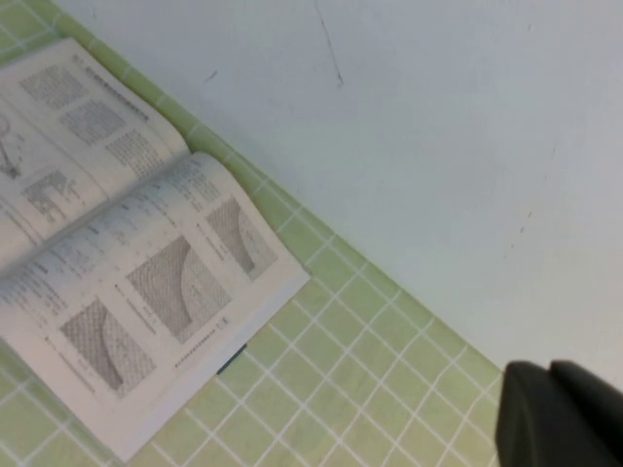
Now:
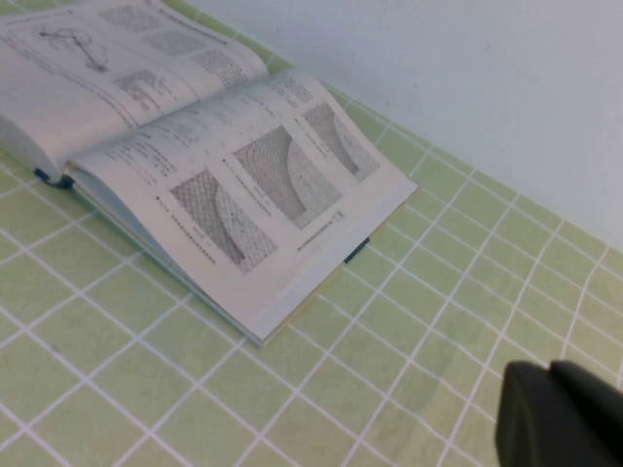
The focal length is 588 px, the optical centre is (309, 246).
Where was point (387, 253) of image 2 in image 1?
[260, 359]
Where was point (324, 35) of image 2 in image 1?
[242, 121]
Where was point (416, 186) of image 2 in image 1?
[308, 277]
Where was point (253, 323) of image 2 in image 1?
[120, 448]
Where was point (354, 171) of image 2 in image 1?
[249, 270]
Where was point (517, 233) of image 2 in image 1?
[388, 328]
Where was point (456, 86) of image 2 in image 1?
[353, 198]
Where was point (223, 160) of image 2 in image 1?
[115, 285]
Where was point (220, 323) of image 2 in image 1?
[92, 447]
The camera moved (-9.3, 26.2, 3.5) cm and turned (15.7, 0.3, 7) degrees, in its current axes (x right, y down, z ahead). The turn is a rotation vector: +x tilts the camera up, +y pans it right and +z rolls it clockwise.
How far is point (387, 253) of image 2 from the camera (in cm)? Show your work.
Match in image 1: (260, 359)
Lens distortion: small
With the camera's turn undone = (260, 359) rotated by (-15.7, -0.3, -7) degrees = (278, 546)
Shift in y = 546 - 253 = 293 px
Pixels from centre = 546 - 246 = 300 px
Depth = (focal length * move down - pixels from centre * move ahead) / shift = (588 * 26.2 - 300 * 3.5) / 293 = (15405.6 - 1050) / 293 = 14355.6 / 293 = 49.0 cm
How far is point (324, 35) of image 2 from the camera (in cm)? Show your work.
Match in image 1: (242, 121)
Lens distortion: small
With the camera's turn undone = (242, 121) rotated by (-15.7, -0.3, -7) degrees = (235, 293)
Shift in y = 293 - 35 = 258 px
Pixels from centre = 293 - 246 = 47 px
Depth = (focal length * move down - pixels from centre * move ahead) / shift = (588 * 26.2 - 47 * 3.5) / 258 = (15405.6 - 164.5) / 258 = 15241.1 / 258 = 59.1 cm
